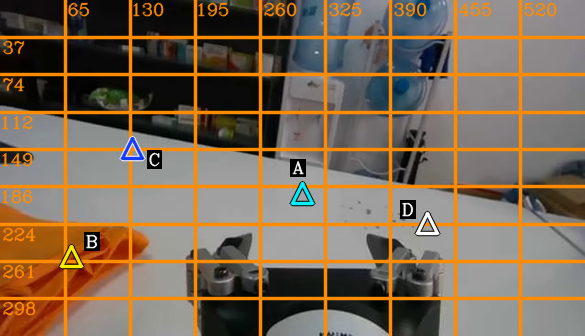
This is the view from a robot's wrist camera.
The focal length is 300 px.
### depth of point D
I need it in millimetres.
500

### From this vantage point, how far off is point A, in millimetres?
527

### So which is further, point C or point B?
point C

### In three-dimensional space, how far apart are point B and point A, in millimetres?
335

